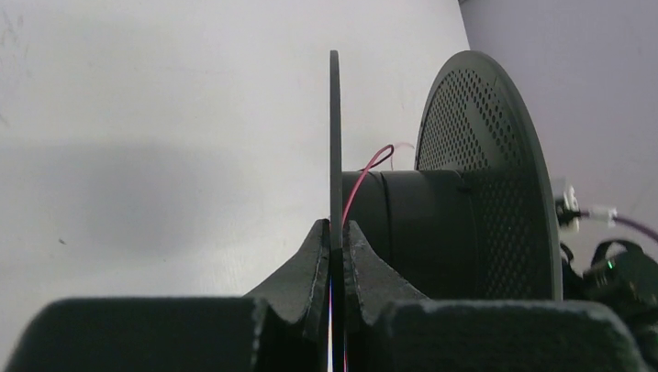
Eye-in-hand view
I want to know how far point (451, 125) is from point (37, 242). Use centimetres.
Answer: 36.0 centimetres
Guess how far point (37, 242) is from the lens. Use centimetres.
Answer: 35.2 centimetres
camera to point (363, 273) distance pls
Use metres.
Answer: 0.091 metres
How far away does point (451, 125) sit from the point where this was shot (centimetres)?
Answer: 19.5 centimetres
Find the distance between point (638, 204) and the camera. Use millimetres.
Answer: 699 millimetres
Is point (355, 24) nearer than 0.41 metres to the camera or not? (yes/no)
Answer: no
